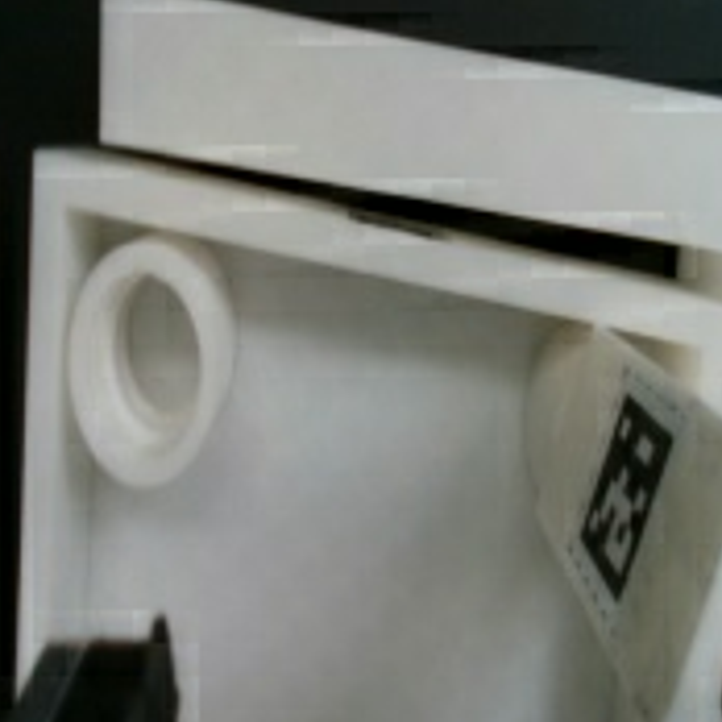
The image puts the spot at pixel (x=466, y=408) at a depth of 182 millimetres.
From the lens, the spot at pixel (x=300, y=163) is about 150 millimetres away.
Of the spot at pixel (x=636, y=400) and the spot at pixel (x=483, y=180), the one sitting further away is the spot at pixel (x=483, y=180).
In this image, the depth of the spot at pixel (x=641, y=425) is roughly 126 millimetres.
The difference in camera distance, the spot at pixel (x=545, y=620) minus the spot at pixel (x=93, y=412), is 35 millimetres.
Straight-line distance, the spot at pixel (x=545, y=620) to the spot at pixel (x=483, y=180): 80 millimetres.
